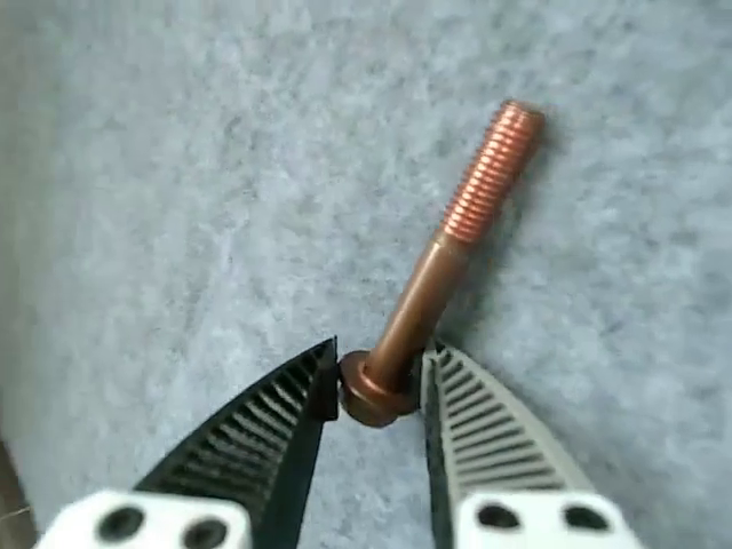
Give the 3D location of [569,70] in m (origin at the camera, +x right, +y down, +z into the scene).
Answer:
(0.036, -0.036, 0.092)

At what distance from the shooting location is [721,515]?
0.09 metres

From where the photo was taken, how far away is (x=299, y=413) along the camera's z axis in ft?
0.33

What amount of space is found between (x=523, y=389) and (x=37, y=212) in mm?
304

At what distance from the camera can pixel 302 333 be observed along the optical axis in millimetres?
153

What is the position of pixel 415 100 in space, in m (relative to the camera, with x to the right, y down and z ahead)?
(0.011, -0.038, 0.114)

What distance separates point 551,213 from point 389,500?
89 millimetres

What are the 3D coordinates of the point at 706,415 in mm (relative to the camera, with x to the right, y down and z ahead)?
(57, 24, 86)

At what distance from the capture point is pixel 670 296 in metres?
0.09

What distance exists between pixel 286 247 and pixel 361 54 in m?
0.06

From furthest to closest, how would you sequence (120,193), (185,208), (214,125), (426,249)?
(120,193) → (185,208) → (214,125) → (426,249)

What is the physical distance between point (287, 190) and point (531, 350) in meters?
0.08

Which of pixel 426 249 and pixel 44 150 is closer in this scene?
pixel 426 249

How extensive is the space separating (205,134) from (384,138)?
0.08 m

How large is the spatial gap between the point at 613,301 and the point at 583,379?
0.65 inches

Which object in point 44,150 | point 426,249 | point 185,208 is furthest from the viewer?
point 44,150

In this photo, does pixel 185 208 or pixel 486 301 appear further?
pixel 185 208

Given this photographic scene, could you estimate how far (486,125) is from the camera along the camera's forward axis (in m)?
0.10

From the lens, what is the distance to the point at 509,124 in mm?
94

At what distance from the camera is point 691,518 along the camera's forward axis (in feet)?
0.30

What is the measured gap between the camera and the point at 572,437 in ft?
0.34

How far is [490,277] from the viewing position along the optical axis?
109 millimetres

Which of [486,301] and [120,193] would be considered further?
[120,193]
